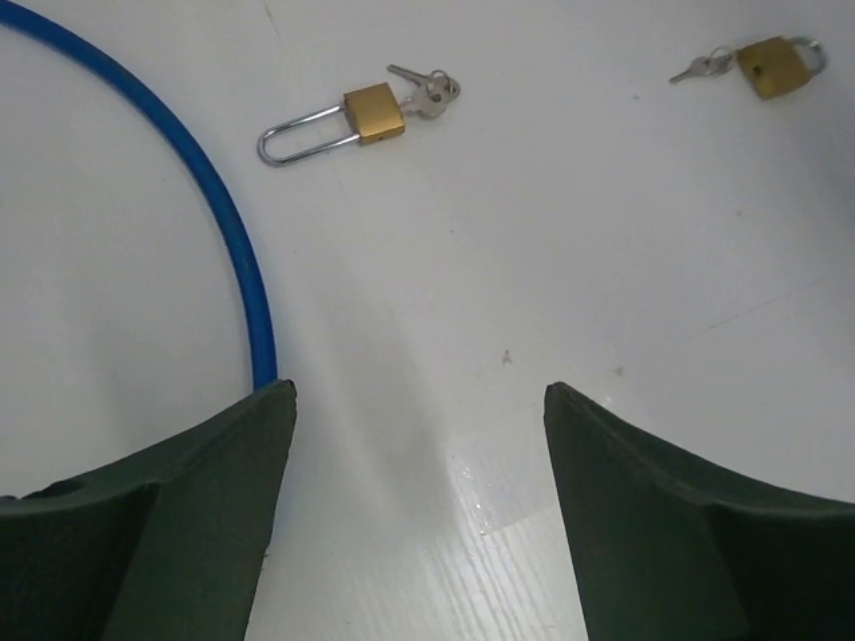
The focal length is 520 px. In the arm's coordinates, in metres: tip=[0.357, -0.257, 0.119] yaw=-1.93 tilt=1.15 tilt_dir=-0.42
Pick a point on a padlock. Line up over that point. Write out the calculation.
Padlock: at (772, 66)
Going straight down, the gripper lands at: (393, 425)
Offset right in the image ~ 0.235 m
Offset up in the image ~ 0.225 m
Image right, in the arm's axes = (cos(yaw), sin(yaw)) = (cos(-1.93), sin(-1.93)) = (-0.352, -0.936)
Image up, in the arm's axes = (-sin(yaw), cos(yaw)) = (0.936, -0.352)
Move = offset right * image right + offset up * image up = 0.235 * (-0.352, -0.936) + 0.225 * (0.936, -0.352) = (0.128, -0.299) m
Goal = tip + move = (0.357, -0.257) + (0.128, -0.299) = (0.485, -0.556) m
Distance to move = sqrt(0.128**2 + (-0.299)**2) = 0.325 m
Already lined up (within 0.02 m)? 0.325 >= 0.02, so no
